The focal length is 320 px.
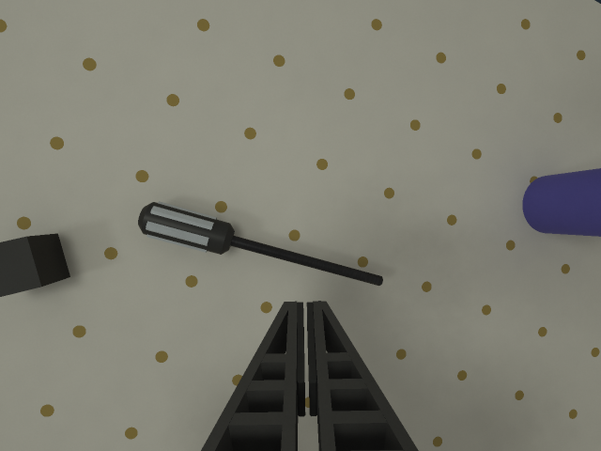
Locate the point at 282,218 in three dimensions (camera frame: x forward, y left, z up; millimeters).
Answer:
(170, 10, 4)

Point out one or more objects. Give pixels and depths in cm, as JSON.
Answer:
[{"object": "screwdriver", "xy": [222, 237], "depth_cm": 15.0}, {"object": "block", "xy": [31, 263], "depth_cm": 13.4}, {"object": "cylinder", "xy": [565, 203], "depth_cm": 16.4}]

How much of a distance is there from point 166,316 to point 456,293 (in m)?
0.159

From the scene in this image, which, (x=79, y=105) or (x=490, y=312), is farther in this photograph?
(x=490, y=312)

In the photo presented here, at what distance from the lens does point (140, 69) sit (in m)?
0.158

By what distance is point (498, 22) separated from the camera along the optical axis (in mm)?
185

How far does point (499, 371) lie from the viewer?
0.630 ft

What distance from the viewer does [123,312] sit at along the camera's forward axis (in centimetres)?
16.0

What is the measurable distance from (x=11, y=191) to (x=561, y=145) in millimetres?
295

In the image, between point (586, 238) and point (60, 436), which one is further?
point (586, 238)

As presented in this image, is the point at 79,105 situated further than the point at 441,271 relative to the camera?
No

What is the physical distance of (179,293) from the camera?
0.164 metres

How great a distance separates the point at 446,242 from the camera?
18.5 centimetres

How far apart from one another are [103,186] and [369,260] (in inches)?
5.52

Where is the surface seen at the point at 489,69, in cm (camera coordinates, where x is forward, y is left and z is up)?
(18.5, -10.8, 8.9)

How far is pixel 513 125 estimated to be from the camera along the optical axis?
18.9cm

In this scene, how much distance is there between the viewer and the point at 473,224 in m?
0.187

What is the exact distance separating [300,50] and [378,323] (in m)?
0.153
